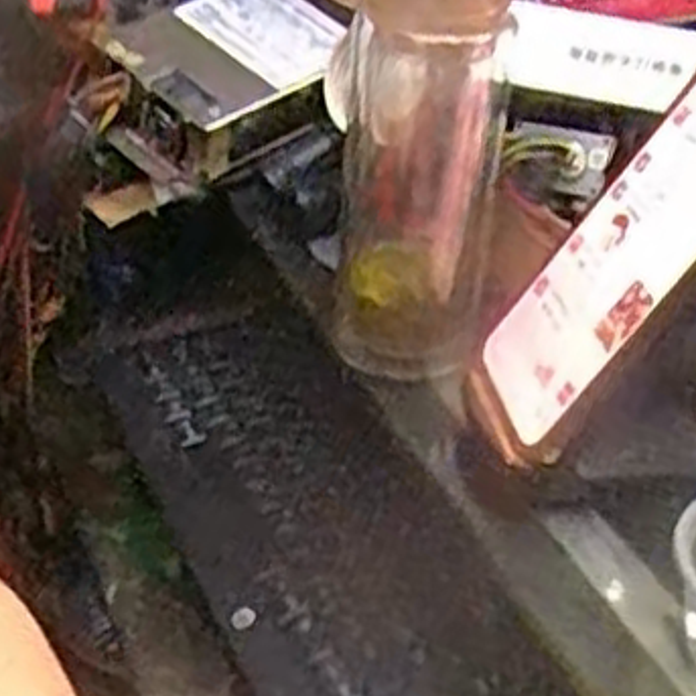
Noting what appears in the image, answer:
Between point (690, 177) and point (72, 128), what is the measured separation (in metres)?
0.368

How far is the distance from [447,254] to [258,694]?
8.35 inches

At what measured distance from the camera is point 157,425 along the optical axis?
71.4 centimetres

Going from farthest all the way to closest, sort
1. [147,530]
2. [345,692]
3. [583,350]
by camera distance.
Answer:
[147,530] → [345,692] → [583,350]

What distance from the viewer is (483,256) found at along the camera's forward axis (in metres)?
0.575

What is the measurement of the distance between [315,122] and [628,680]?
33.7cm

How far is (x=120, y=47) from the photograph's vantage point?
2.281 ft

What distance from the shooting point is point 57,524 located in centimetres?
69.7

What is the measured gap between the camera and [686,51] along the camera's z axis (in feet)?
1.866

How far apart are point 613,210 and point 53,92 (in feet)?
1.138

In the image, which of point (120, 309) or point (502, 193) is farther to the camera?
point (120, 309)

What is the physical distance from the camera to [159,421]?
0.717m

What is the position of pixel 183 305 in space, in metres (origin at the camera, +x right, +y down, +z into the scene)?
(-0.089, -0.023, 0.706)

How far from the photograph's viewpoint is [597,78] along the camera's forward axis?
1.948 feet

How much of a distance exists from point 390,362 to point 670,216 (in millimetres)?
152

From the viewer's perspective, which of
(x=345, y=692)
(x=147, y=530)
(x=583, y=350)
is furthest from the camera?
(x=147, y=530)

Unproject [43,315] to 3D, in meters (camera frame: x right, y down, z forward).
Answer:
(-0.171, -0.018, 0.735)

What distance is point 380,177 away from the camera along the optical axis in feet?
1.990

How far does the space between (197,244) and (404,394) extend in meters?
0.176

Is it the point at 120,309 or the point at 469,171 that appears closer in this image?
the point at 469,171

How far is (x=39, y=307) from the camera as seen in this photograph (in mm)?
736

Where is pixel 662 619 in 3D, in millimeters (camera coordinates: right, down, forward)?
(111, 96, 457)

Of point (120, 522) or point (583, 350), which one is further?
point (120, 522)
